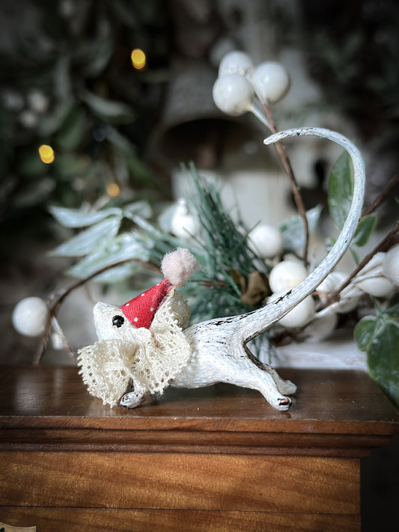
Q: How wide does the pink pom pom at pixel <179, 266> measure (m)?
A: 0.012m
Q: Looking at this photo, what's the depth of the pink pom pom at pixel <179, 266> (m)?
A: 0.247m
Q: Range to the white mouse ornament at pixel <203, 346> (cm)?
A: 25.5cm
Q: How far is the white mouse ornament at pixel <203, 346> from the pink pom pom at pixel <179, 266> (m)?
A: 0.030m
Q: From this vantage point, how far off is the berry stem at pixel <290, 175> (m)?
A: 0.302m
